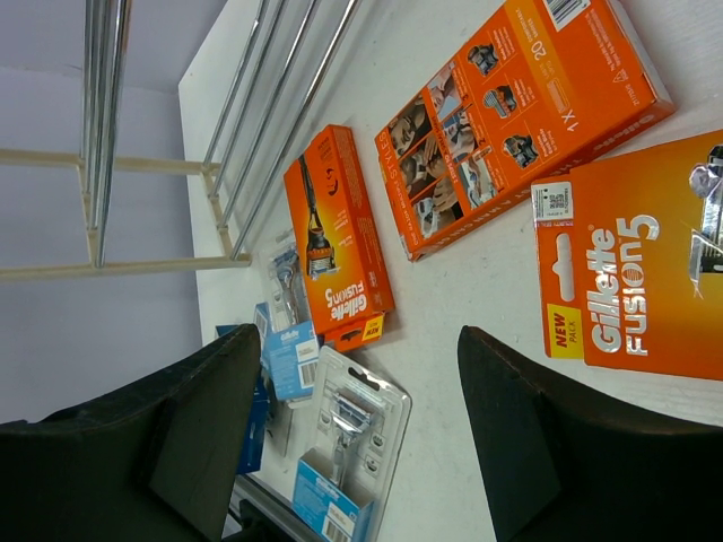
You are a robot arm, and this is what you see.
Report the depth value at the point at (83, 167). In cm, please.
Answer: About 56.8 centimeters.
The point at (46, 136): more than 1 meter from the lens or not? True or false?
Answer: False.
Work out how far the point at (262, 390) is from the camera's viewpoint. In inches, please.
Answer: The depth is 21.3 inches.
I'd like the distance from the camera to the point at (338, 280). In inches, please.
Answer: 15.8 inches or so.
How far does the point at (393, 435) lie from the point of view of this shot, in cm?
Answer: Close to 38.1 centimeters.
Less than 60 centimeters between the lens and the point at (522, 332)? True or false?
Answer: True.
